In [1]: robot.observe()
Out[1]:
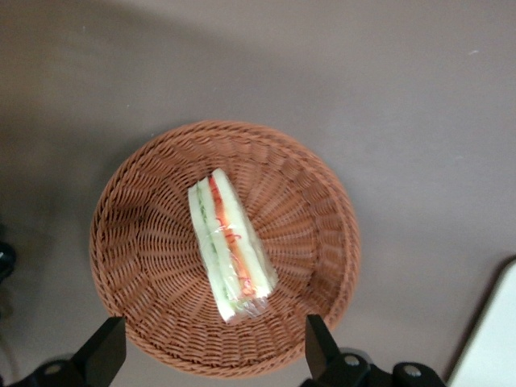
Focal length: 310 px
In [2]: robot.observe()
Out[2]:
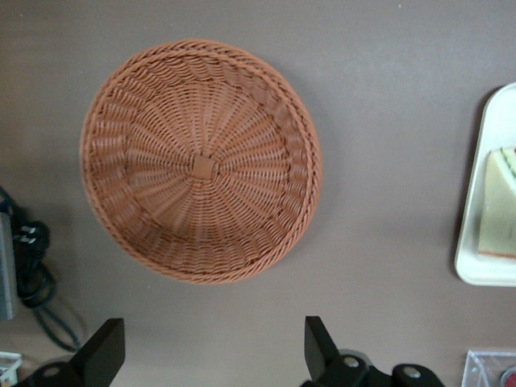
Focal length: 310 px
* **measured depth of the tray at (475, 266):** 43.4 cm
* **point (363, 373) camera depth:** 9.6 cm
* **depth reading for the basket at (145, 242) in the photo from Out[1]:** 37.5 cm
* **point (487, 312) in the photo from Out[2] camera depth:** 45.3 cm
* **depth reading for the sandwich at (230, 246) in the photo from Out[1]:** 28.8 cm
